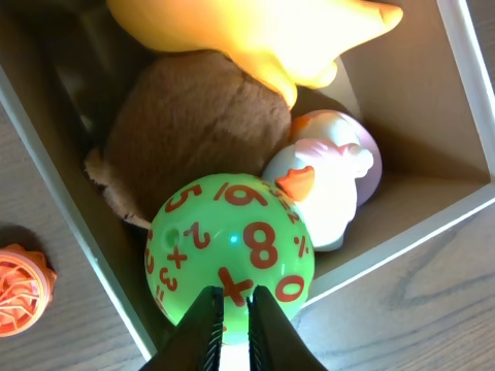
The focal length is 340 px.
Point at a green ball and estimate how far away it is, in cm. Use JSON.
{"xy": [229, 238], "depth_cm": 10.7}
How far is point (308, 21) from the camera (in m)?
0.169
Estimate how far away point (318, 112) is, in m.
0.205
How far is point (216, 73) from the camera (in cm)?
15.2
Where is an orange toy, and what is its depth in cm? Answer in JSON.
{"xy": [2, 288], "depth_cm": 19.2}
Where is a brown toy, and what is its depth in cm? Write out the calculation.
Position in the image: (201, 125)
Edges: (131, 223), (240, 70)
Span in pixels = sqrt((240 - 131)^2 + (223 - 70)^2) = 188 px
Physical span: about 8.8 cm
Distance from the camera = focal length * physical span / span in pixels = 340 * 8.8 / 188 = 15.9 cm
